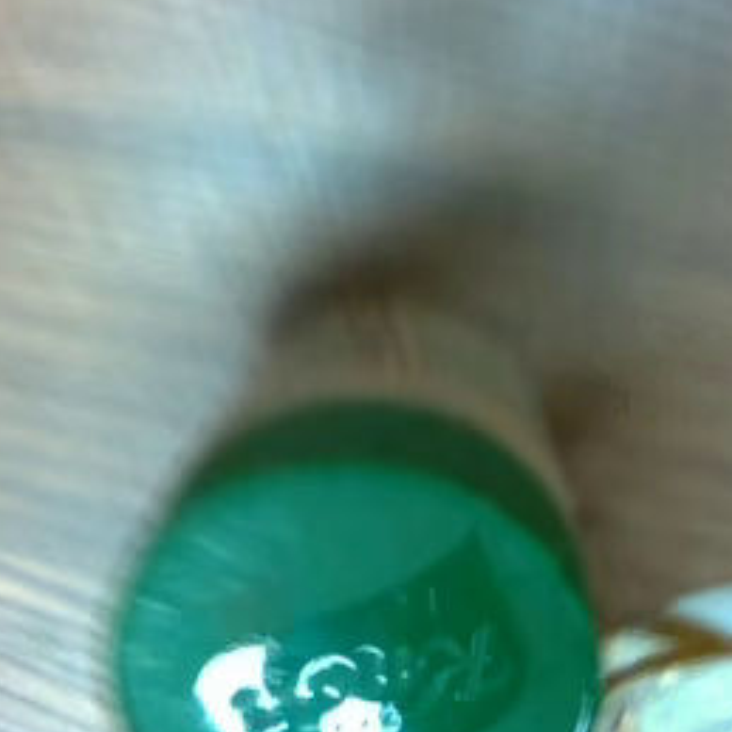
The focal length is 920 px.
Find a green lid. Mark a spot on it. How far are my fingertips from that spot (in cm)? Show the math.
Where the fingertips would meet: at (352, 728), depth ≈ 9.5 cm
Green lid: at (357, 668), depth ≈ 11.9 cm
Ahead = object depth - fingertip depth = 11.9 - 9.5 = 2.4 cm
Right of the fingertips ≈ 0.1 cm
Down from the fingertips ≈ 0.1 cm
Straight-line distance = sqrt(ahead^2 + right^2 + down^2) = sqrt(2.4^2 + 0.1^2 + 0.1^2) = 2.4 cm
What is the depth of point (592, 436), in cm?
19.3
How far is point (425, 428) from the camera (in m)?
0.12
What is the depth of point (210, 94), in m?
0.18
